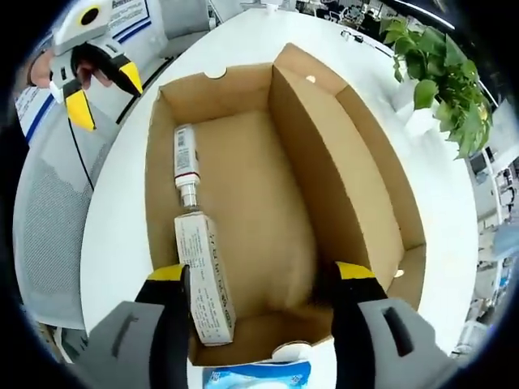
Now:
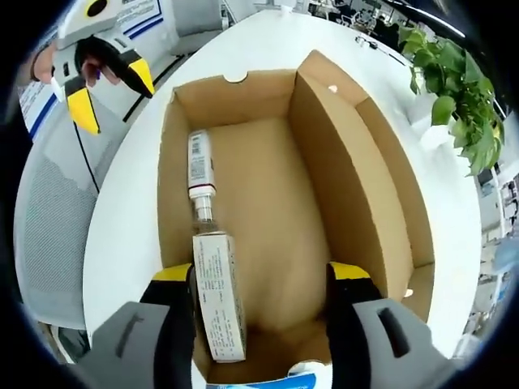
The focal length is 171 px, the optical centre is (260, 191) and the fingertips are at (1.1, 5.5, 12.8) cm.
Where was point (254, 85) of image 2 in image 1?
[233, 80]
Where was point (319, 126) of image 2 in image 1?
[294, 113]
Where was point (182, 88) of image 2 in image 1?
[167, 86]
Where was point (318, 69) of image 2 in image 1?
[294, 61]
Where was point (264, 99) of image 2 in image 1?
[244, 93]
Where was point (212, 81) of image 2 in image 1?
[194, 78]
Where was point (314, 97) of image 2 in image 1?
[289, 88]
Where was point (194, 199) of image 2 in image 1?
[180, 187]
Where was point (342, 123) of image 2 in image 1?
[319, 111]
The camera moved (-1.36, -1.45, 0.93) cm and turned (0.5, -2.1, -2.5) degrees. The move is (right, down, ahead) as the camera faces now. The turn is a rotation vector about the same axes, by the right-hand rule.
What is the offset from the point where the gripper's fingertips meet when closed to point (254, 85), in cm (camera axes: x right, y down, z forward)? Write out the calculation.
Match in image 1: (233, 80)
Lens distortion: too large to triangulate
Depth by eye ≈ 17.6 cm
Right of the camera ≈ -0.7 cm
Down from the camera ≈ -12.7 cm
Offset = (right, down, depth) − fingertips = (-0.7, -12.7, 17.6) − (1.1, 5.5, 12.8) = (-1.8, -18.2, 4.8) cm
Is that point where the fingertips would close? no
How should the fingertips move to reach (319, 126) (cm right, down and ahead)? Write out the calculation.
Match in image 1: (294, 113)
Lens distortion: too large to triangulate
Depth by eye ≈ 16.3 cm
Right of the camera ≈ 6.2 cm
Down from the camera ≈ -6.9 cm
Offset = (right, down, depth) − fingertips = (6.2, -6.9, 16.3) − (1.1, 5.5, 12.8) = (5.1, -12.4, 3.5) cm
Is that point where the fingertips would close? no
